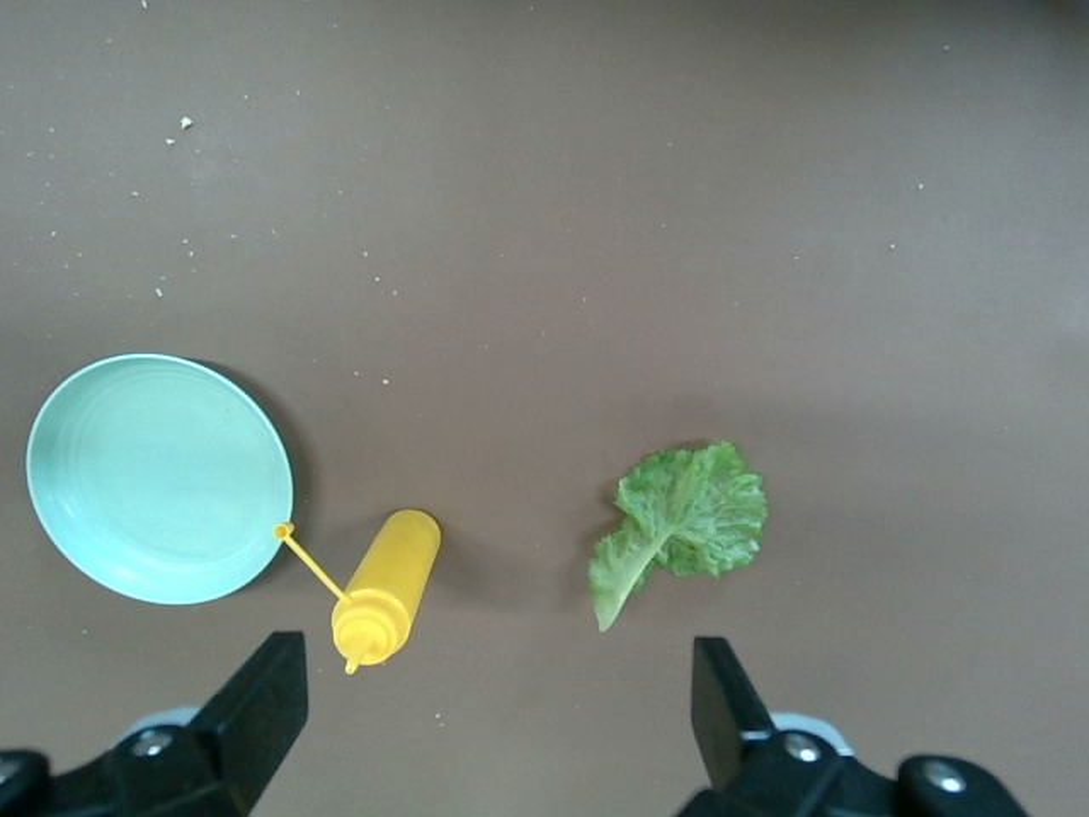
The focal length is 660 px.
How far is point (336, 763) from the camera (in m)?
0.576
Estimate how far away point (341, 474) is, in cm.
51.9
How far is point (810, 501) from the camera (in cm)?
52.8
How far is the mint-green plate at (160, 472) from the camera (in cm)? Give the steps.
Actual size ≈ 18.7 cm
Edge pixels: (37, 417), (271, 535)
Size in pixels = √((271 - 37)² + (535 - 417)²) = 262 px
Distance from the camera = focal length × actual size / size in pixels = 660 × 18.7 / 262 = 47.1 cm
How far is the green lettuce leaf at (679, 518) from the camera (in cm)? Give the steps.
Actual size ≈ 14.8 cm
Edge pixels: (590, 560), (761, 480)
Size in pixels = √((761 - 590)² + (560 - 480)²) = 189 px
Distance from the camera = focal length × actual size / size in pixels = 660 × 14.8 / 189 = 51.7 cm
